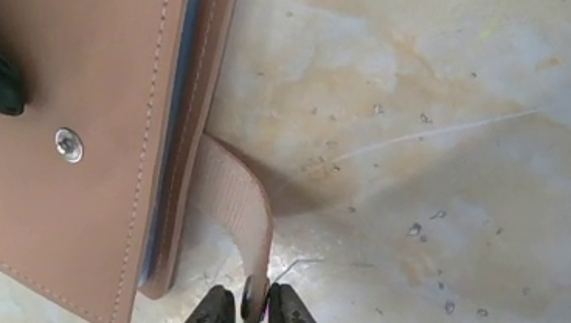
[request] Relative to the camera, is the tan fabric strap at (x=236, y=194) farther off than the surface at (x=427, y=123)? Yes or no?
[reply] Yes
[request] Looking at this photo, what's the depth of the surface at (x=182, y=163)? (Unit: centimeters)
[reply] 16.6
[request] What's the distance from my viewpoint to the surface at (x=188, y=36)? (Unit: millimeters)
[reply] 143
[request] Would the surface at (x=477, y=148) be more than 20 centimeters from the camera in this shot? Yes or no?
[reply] No
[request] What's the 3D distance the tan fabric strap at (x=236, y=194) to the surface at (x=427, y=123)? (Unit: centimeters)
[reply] 5.3
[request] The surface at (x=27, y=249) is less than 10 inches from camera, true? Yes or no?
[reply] Yes
